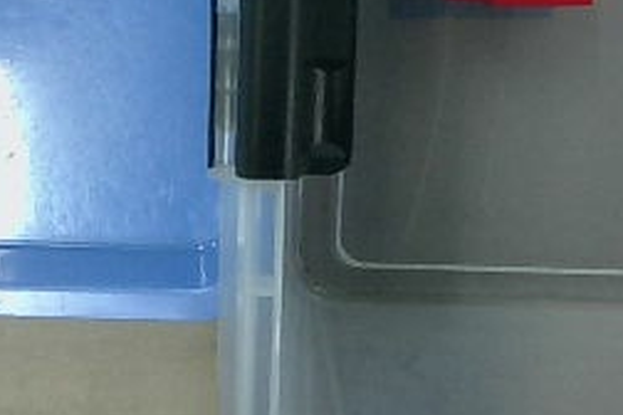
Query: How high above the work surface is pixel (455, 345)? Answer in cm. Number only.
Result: 4.6
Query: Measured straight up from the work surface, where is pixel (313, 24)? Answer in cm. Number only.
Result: 16.9
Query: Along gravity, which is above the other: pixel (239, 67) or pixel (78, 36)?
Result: pixel (239, 67)
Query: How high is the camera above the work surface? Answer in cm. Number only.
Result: 47.0
